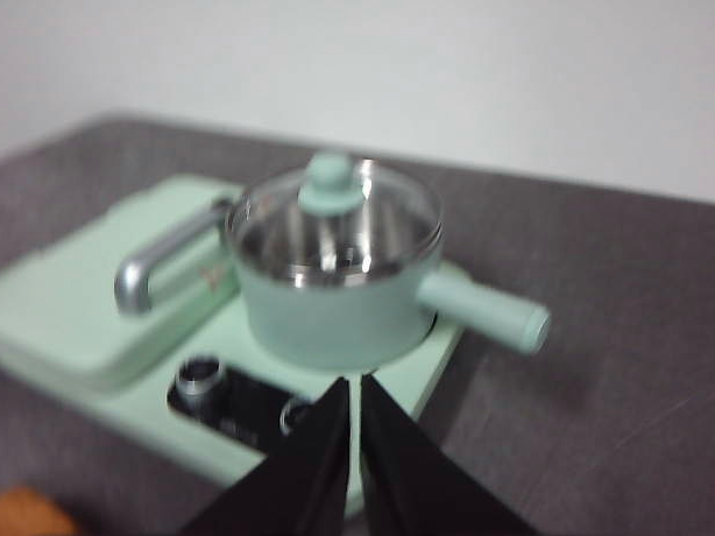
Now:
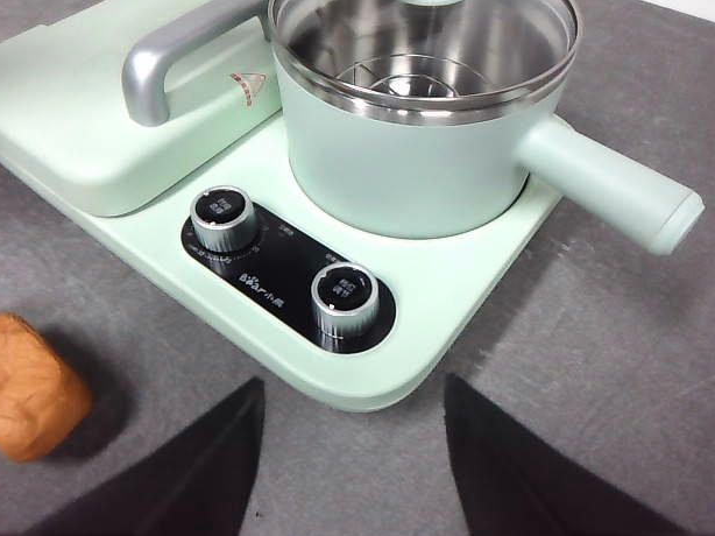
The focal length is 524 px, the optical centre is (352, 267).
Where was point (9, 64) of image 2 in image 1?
[16, 285]
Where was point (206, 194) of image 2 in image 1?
[187, 360]
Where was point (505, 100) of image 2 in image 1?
[400, 262]
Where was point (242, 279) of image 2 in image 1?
[221, 423]
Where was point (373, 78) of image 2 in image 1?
[307, 256]
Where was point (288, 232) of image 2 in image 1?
[255, 380]
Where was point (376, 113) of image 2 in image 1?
[311, 283]
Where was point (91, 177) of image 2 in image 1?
[93, 363]
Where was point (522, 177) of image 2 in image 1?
[430, 314]
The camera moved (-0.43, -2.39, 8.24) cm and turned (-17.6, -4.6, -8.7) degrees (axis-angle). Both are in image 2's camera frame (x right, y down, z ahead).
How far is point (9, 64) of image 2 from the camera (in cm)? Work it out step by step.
In image 1: (16, 285)
Lens distortion: small
With the camera's turn undone = (16, 285) rotated by (17.6, 4.6, 8.7) degrees = (71, 75)
Shift in x = 71 - 9 = 62 px
Pixels from centre = 71 - 352 = -281 px
Depth = (focal length × move right - pixels from centre × move ahead) / shift = (524 × (-0.43) - (-281) × 8.24) / 62 = (-225.32 - (-2315.44)) / 62 = 2090.12 / 62 = 33.7 cm
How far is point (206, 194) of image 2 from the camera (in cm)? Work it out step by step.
In image 1: (187, 360)
Lens distortion: small
With the camera's turn undone = (187, 360) rotated by (17.6, 4.6, 8.7) degrees = (233, 176)
Shift in x = 233 - 206 = 27 px
Pixels from centre = 233 - 352 = -119 px
Depth = (focal length × move right - pixels from centre × move ahead) / shift = (524 × (-0.43) - (-119) × 8.24) / 27 = (-225.32 - (-980.56)) / 27 = 755.24 / 27 = 28.0 cm
